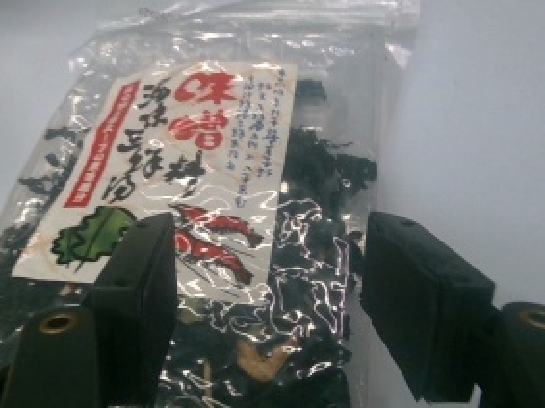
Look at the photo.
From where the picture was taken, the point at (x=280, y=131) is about 17.8 centimeters away.
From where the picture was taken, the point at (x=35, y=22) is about 28.9 centimeters away.
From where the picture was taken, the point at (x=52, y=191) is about 18.0 centimeters away.
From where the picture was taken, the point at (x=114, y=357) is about 6.8 centimeters away.
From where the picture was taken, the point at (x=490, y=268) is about 16.3 centimeters away.
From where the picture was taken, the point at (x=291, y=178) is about 16.5 centimeters away.
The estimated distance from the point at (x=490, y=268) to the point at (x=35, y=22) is 32.2 centimeters.
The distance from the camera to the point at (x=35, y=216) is 17.2 centimeters.
